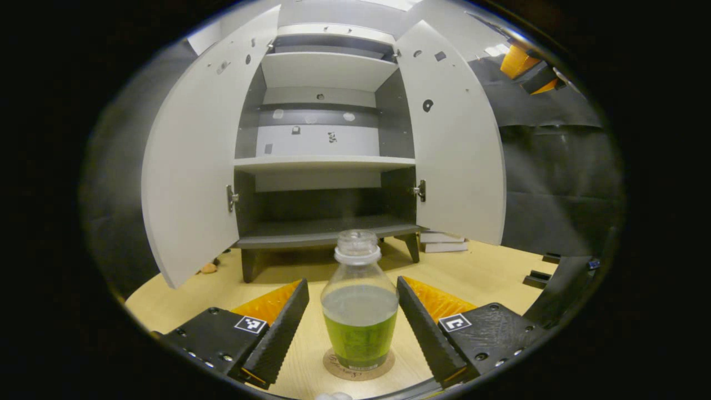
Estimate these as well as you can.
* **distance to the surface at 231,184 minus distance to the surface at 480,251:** -21.6 centimetres
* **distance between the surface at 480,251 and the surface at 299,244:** 62.6 centimetres
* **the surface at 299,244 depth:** 37.0 centimetres
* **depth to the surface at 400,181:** 53.9 centimetres
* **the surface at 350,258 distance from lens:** 11.9 centimetres
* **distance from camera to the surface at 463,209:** 30.8 centimetres
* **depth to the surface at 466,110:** 25.5 centimetres
